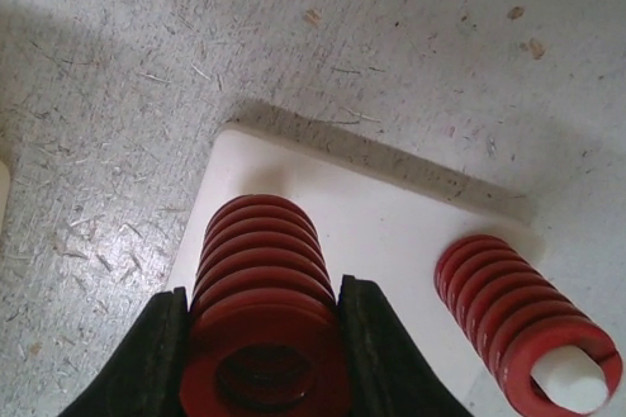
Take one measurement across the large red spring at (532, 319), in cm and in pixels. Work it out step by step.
Real size ≈ 2.7 cm
Opposite edges: (487, 364), (559, 293)
Size in pixels = √((559 - 487)² + (364 - 293)²) = 101 px
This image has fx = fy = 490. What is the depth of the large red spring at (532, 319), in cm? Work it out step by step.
Depth = focal length × real size / size in pixels = 490 × 2.7 / 101 = 13.1 cm
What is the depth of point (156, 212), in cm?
18.1
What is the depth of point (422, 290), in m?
0.174
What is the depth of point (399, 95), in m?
0.172
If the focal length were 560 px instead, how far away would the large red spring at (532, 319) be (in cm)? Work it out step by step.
Depth = focal length × real size / size in pixels = 560 × 2.7 / 101 = 15.0 cm
